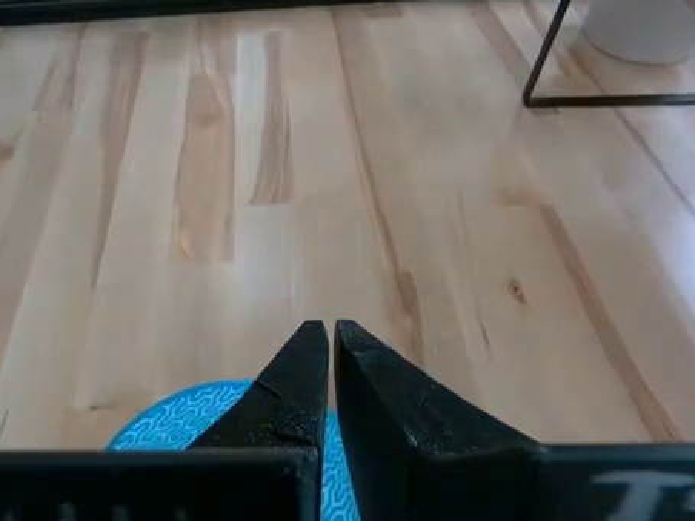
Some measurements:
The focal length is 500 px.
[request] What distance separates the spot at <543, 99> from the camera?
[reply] 43.0 cm
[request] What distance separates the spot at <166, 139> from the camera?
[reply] 38.4 cm
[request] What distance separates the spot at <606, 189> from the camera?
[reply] 37.1 cm
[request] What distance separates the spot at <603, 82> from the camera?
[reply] 45.4 cm
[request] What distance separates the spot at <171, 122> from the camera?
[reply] 39.8 cm
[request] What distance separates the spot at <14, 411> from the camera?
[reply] 24.5 cm
